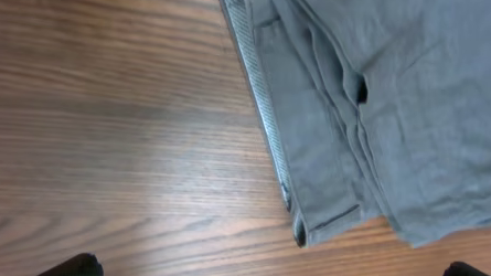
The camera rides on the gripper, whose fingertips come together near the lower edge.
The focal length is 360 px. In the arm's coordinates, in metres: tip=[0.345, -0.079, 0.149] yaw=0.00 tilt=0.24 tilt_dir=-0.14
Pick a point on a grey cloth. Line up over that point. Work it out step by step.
Grey cloth: pixel (430, 56)
Going straight down, the gripper lands at: (215, 85)
Offset right in the picture ≈ 0.139 m
Offset up in the picture ≈ 0.017 m
Picture right, in the arm's axes = (cos(yaw), sin(yaw)) = (cos(0.00), sin(0.00)) = (1.000, 0.000)
Picture up, in the arm's axes = (-sin(yaw), cos(yaw)) = (0.000, 1.000)
Move = offset right * picture right + offset up * picture up = 0.139 * (1.000, 0.000) + 0.017 * (0.000, 1.000) = (0.139, 0.017) m
New position = tip + move = (0.345, -0.079) + (0.139, 0.017) = (0.484, -0.062) m
Distance to move = sqrt(0.139^2 + 0.017^2) = 0.140 m
Already lined up (within 0.02 m)? 0.140 >= 0.02, so no
